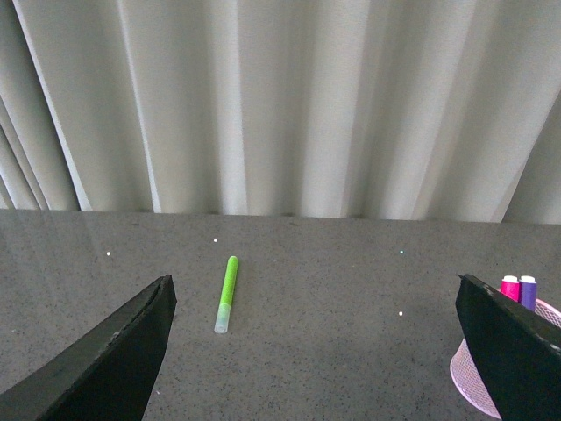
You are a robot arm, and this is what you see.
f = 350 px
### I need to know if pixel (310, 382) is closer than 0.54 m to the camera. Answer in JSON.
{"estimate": true}

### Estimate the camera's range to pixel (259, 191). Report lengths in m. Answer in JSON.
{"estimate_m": 0.638}

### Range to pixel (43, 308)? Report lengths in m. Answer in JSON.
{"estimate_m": 0.452}

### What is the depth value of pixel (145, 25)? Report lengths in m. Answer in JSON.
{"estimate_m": 0.482}

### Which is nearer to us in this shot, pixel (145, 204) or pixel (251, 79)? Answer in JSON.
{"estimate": "pixel (251, 79)"}

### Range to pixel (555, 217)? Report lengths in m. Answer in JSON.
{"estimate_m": 0.678}

